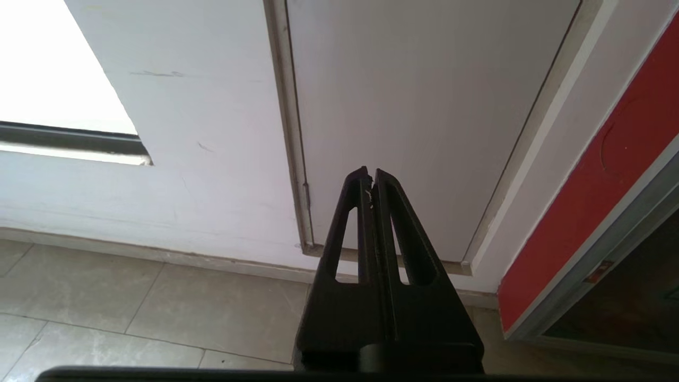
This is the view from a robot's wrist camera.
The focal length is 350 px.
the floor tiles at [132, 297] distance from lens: 1.224 metres
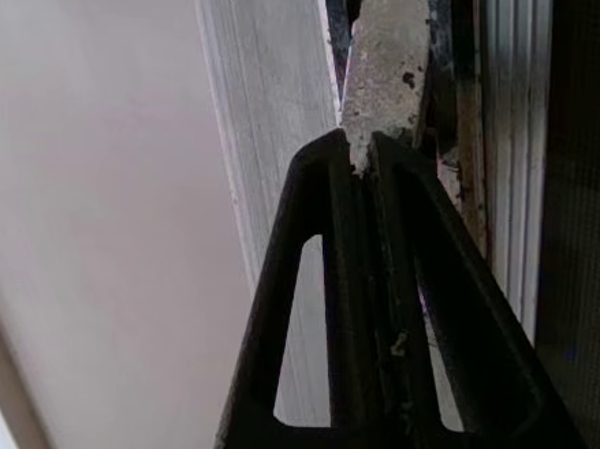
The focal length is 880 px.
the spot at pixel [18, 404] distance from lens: 1.005 metres
